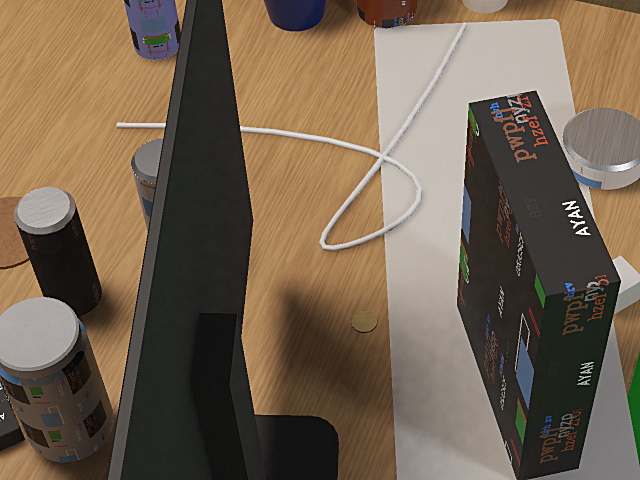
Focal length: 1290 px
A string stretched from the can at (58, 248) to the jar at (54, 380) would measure 15.0 cm.
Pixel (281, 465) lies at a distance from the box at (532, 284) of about 30.5 cm.
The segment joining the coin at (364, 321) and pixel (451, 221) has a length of 14.4 cm.
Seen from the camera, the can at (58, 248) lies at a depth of 111.0 cm.
